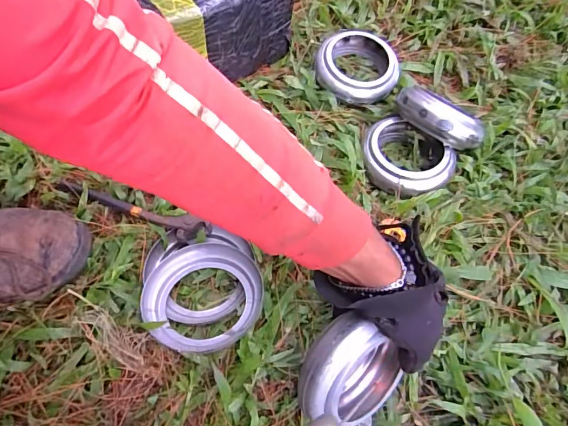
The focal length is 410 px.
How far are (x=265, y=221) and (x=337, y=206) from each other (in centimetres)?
5.4

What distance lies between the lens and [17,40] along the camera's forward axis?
17.0 cm

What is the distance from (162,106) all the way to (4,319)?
15.53 inches

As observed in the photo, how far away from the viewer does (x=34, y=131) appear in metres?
0.211

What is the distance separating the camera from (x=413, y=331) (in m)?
0.351

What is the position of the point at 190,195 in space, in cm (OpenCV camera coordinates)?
(-5.8, -1.1, 25.7)

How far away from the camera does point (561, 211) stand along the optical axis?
1.827 feet

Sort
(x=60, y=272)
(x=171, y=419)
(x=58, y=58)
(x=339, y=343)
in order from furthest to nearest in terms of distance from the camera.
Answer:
(x=60, y=272), (x=171, y=419), (x=339, y=343), (x=58, y=58)

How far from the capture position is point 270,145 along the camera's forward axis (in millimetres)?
249

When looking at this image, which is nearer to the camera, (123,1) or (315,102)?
(123,1)

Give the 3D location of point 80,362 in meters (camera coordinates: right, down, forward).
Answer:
(-0.219, 0.161, 0.442)

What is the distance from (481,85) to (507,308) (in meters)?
0.379

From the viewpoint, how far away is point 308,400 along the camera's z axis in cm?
36.4

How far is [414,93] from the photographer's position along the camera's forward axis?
570mm

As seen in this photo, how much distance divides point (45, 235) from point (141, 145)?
306mm

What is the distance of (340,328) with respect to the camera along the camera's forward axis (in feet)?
1.210

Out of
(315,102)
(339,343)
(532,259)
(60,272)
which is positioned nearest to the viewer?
(339,343)

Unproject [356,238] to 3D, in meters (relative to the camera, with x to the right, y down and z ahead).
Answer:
(0.052, 0.018, 0.298)

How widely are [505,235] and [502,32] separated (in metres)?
0.381

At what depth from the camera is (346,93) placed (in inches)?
24.80

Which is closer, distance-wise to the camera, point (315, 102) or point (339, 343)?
point (339, 343)

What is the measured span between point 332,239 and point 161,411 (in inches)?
11.12

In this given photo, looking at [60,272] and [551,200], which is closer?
[60,272]
